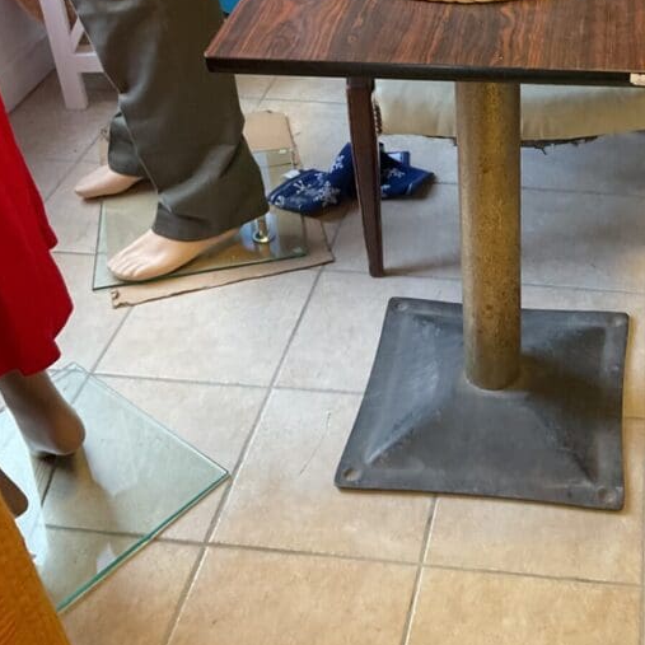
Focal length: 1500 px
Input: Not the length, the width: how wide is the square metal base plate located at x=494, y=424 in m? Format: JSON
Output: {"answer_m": 0.4}
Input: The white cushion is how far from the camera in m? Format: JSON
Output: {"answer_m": 2.4}
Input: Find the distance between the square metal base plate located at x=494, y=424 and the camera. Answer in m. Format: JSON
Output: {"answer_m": 2.2}
